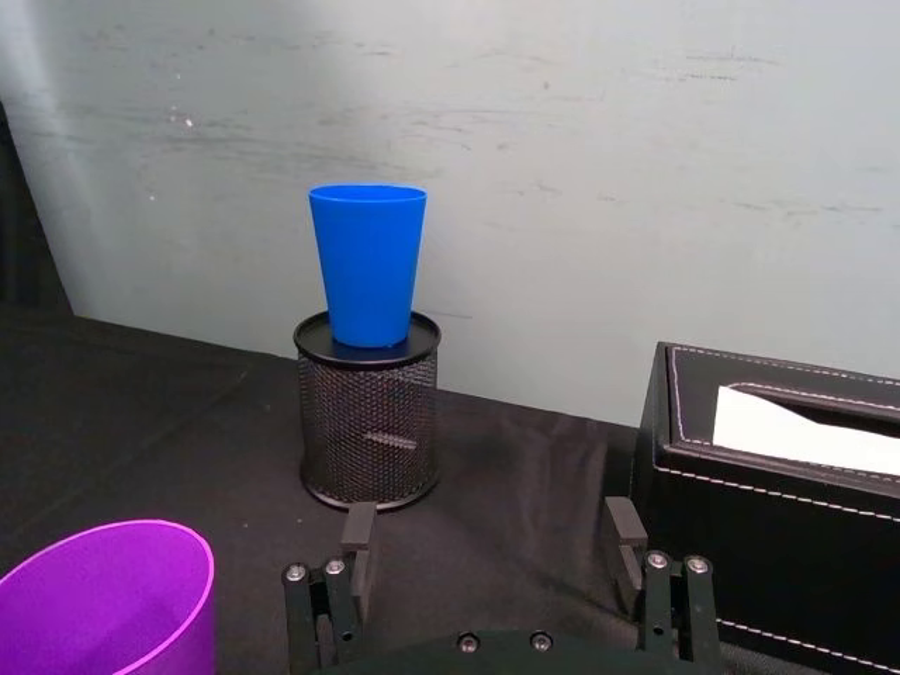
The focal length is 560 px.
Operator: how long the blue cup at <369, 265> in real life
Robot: approx. 10 cm
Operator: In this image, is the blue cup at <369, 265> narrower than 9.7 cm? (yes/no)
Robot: yes
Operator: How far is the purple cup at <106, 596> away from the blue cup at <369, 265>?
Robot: approx. 17 cm
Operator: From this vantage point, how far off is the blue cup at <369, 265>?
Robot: approx. 28 cm
